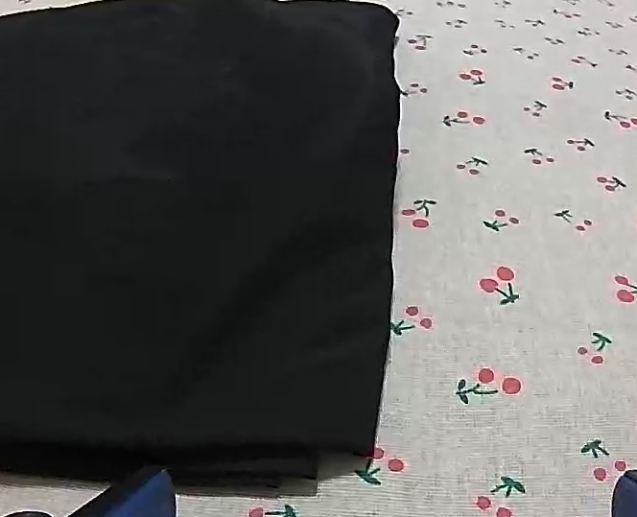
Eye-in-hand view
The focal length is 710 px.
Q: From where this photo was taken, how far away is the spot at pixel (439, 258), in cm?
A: About 23.2 cm from the camera.
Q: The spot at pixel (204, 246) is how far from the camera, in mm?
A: Estimated at 207 mm.
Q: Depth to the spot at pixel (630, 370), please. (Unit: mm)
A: Approximately 193 mm.
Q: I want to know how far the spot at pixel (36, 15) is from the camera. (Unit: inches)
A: Somewhere near 14.7 in.
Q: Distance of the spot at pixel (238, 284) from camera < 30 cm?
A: yes
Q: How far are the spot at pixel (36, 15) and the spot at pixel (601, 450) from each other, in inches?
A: 14.4 in or so.
